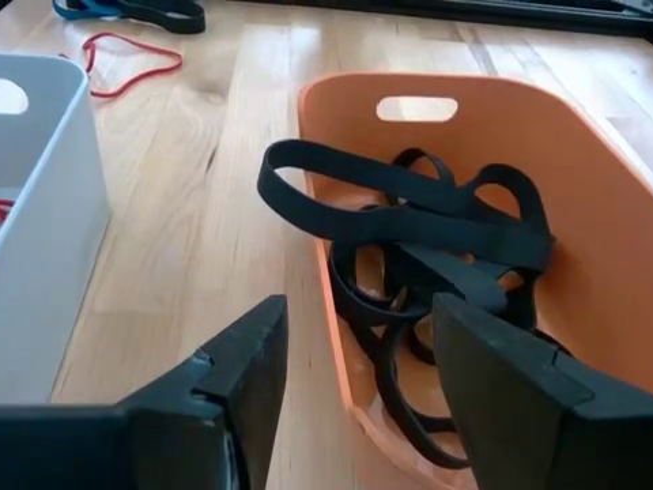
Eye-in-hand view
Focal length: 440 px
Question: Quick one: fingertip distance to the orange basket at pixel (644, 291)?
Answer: 0.150 meters

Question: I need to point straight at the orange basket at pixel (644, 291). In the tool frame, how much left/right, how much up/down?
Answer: right: 0.129 meters; down: 0.028 meters

